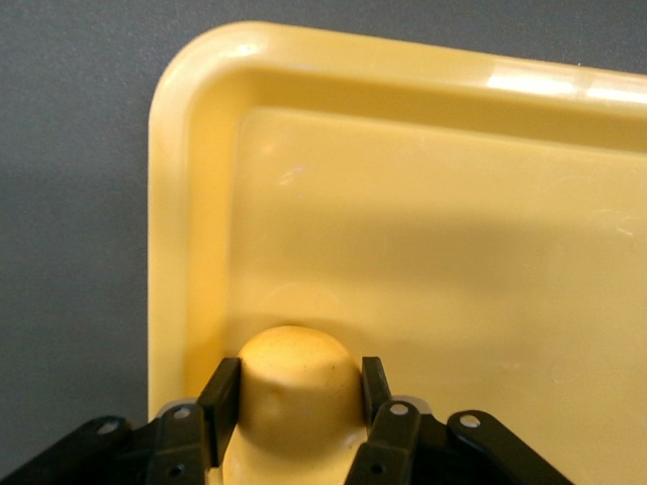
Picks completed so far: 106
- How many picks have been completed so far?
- 106 picks
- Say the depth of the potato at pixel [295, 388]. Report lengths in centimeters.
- 13.7 centimeters
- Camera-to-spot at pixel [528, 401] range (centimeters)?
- 19.4 centimeters
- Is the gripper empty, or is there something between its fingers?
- There is a rounded yellow object between its fingers.
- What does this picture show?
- A black gripper has its two fingers on either side of a smooth, rounded yellow object over a yellow tray on a dark grey surface.
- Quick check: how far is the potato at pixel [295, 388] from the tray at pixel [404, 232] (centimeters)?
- 7.9 centimeters
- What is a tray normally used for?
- Carrying or holding food and other items
